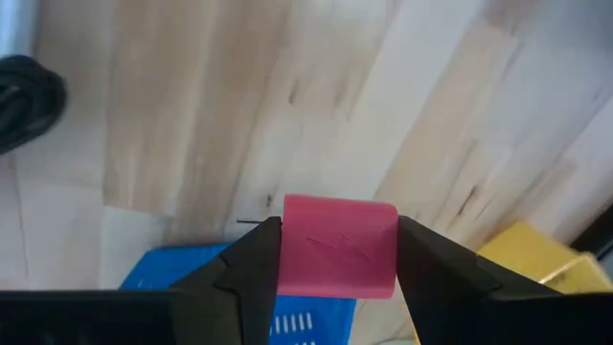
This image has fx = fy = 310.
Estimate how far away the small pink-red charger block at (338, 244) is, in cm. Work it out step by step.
True size: about 3.2 cm
Edges: (335, 296), (342, 200)
Apparent size = sqrt((342 - 335)^2 + (296 - 200)^2) = 96 px
Depth = focal length * true size / apparent size = 310 * 3.2 / 96 = 10.3 cm
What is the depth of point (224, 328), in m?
0.053
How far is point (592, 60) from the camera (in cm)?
19.7
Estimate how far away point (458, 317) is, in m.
0.066
